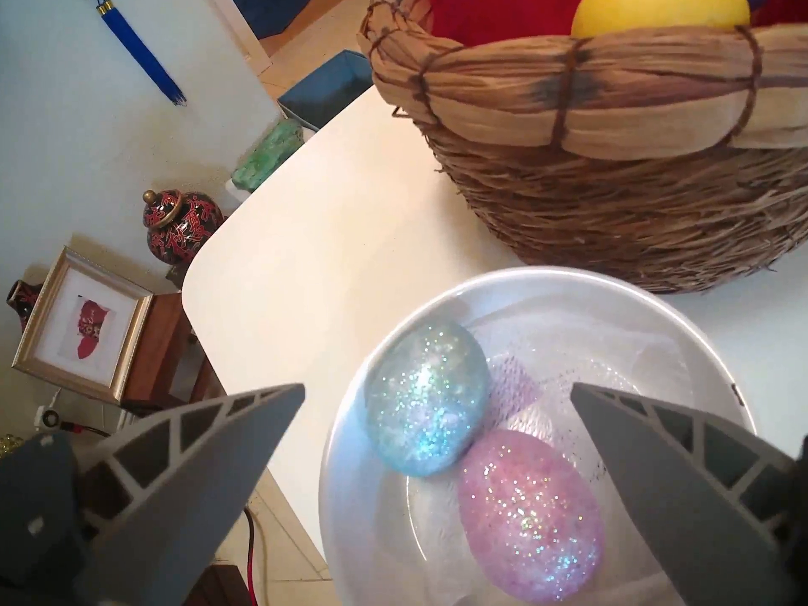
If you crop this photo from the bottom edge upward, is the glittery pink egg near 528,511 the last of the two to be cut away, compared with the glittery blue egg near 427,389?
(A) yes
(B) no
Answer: B
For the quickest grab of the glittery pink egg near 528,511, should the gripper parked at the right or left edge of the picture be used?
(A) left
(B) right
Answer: B
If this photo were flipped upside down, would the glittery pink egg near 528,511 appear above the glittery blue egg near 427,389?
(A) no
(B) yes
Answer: B
